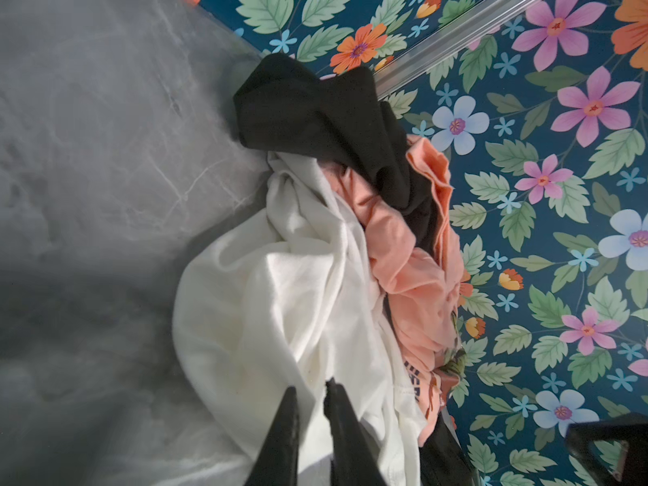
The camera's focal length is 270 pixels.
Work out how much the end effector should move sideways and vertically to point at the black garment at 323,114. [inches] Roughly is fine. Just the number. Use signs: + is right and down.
(0, -3)
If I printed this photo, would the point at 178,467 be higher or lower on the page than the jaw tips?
lower
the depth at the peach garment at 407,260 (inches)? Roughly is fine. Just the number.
7
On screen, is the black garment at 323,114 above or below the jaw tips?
above
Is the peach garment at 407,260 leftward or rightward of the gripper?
right
